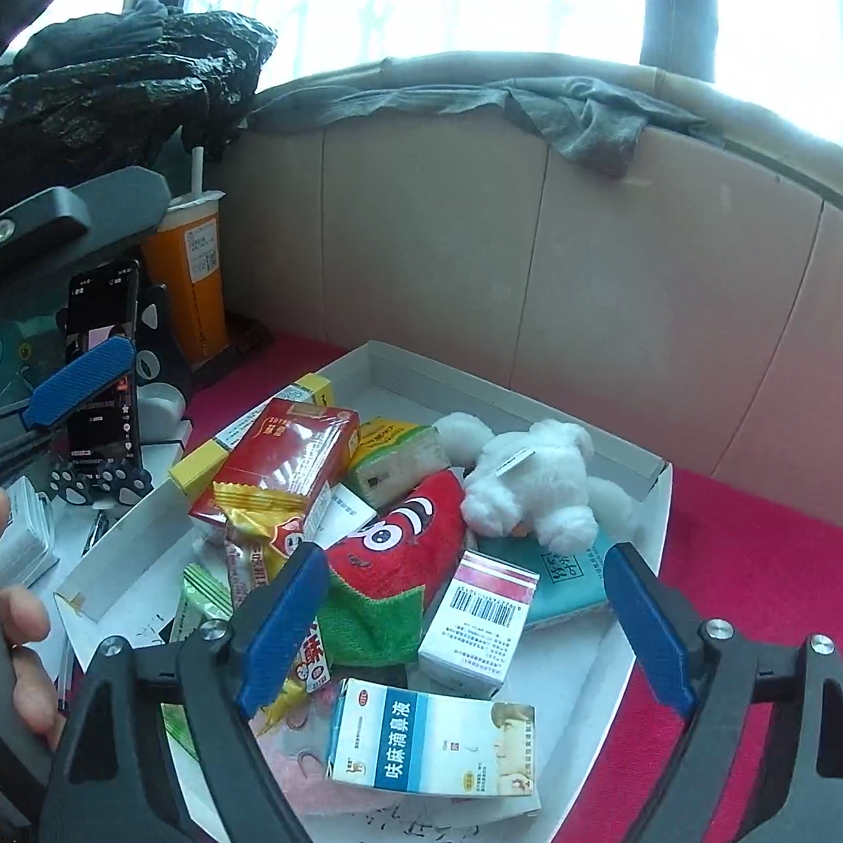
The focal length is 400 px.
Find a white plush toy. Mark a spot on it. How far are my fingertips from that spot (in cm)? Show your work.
Where the fingertips would meet: at (468, 547), depth ≈ 12.9 cm
White plush toy: at (544, 494), depth ≈ 17.1 cm
Ahead = object depth − fingertip depth = 17.1 − 12.9 = 4.2 cm
Right of the fingertips ≈ 3.3 cm
Down from the fingertips ≈ -1.2 cm
Total distance = √(ahead² + right² + down²) = √(4.2² + 3.3² + (-1.2)²) = 5.5 cm
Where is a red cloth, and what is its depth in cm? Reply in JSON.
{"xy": [783, 576], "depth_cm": 22.1}
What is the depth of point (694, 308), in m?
0.239
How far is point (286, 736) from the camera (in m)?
0.104
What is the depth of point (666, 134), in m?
0.178
